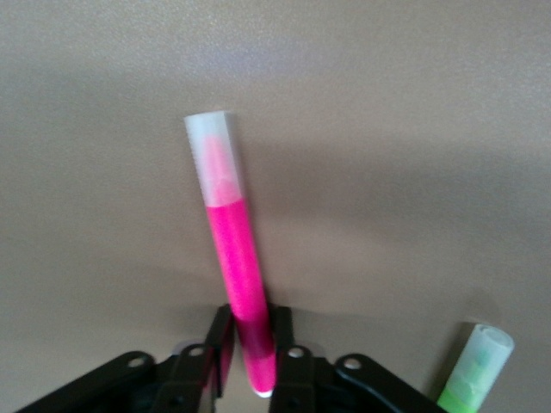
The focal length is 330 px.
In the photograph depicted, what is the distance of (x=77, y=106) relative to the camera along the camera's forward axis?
135 mm

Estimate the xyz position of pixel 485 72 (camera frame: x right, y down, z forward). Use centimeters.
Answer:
(7.5, -4.9, 12.0)

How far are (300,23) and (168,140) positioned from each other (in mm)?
68

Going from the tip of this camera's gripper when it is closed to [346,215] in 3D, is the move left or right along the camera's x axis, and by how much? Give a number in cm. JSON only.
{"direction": "right", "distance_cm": 4.0}

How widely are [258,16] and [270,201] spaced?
0.070 m

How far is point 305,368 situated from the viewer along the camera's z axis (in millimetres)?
109

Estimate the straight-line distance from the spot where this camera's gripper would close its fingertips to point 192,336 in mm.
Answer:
32

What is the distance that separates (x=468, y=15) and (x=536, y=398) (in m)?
0.176

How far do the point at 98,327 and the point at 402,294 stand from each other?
5.91 inches

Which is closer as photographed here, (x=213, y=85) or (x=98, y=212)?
(x=213, y=85)

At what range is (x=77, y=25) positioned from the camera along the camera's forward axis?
0.126 metres

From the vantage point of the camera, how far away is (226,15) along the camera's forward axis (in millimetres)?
121

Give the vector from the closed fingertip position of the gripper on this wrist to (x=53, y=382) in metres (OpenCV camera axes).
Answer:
(-0.113, 0.037, 0.018)

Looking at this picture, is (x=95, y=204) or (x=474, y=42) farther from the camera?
(x=95, y=204)

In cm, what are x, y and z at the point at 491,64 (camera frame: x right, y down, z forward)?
(7.7, -5.2, 11.9)

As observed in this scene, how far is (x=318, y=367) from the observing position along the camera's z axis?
4.63 inches

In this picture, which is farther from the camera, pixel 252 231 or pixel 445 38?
pixel 252 231

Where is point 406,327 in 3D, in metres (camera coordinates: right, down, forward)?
(0.060, 0.056, 0.154)

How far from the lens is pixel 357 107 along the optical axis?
12.7cm

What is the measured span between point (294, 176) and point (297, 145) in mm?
13

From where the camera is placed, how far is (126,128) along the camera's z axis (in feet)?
0.448

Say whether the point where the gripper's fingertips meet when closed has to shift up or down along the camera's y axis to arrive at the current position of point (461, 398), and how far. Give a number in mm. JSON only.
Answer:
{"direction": "down", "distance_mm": 29}

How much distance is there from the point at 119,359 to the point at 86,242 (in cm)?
6.5

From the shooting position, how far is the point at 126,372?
10.6cm

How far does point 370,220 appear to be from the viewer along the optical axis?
0.140 metres
